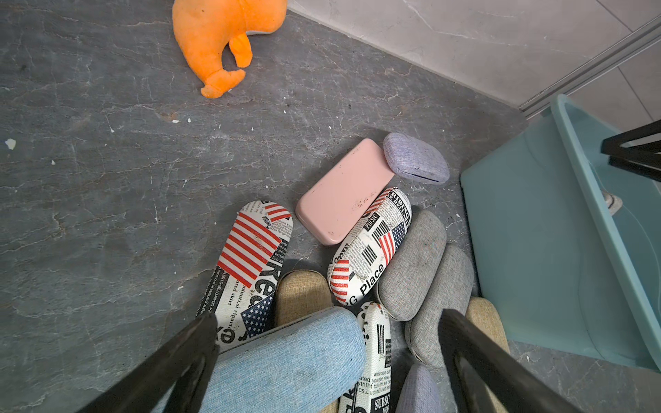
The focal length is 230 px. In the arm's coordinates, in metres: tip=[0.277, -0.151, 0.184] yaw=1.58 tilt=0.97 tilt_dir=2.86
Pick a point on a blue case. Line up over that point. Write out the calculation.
Blue case: at (285, 364)
Spot straight below the gripper: (268, 321)
Gap right in the picture ≈ 0.008 m
Gap up in the picture ≈ -0.027 m
Picture right, in the arm's axes = (cos(yaw), sin(yaw)) = (cos(1.58), sin(1.58)) = (-0.009, 1.000)
Picture up, in the arm's axes = (-sin(yaw), cos(yaw)) = (-1.000, -0.009)
Move = gap right × picture right + gap up × picture up = 0.008 × (-0.009, 1.000) + (-0.027) × (-1.000, -0.009) = (0.027, 0.008) m
Target = tip + move = (0.277, -0.151) + (0.027, 0.008) = (0.304, -0.143) m
Distance to move = √(0.027² + 0.008²) = 0.028 m
Lined up to begin with (within 0.02 m)? 0.028 ≥ 0.02, so no
